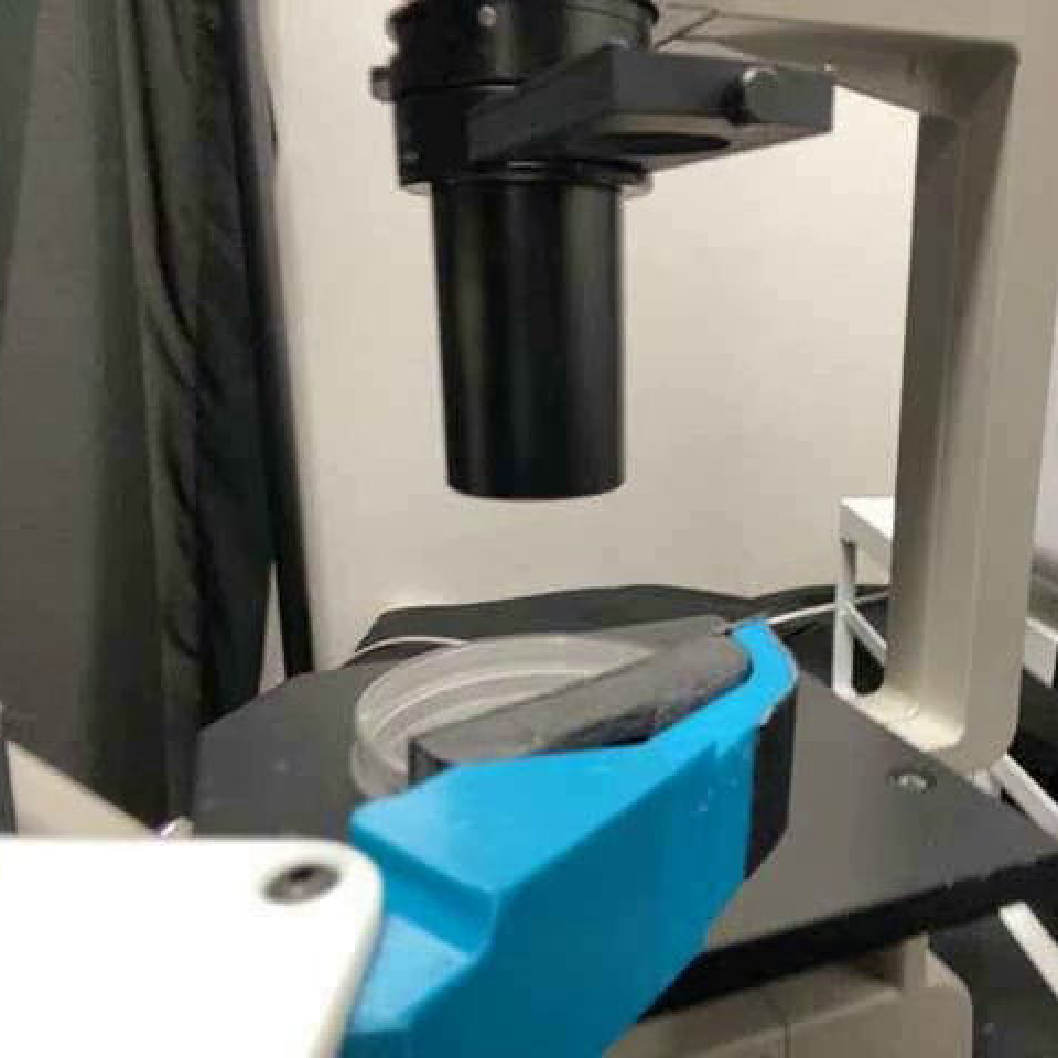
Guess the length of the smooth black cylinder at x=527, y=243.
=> My estimate is 6.6 cm.
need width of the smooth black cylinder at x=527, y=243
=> I'd estimate 3.9 cm.
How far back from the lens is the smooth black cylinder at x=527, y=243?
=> Depth: 20.0 cm.
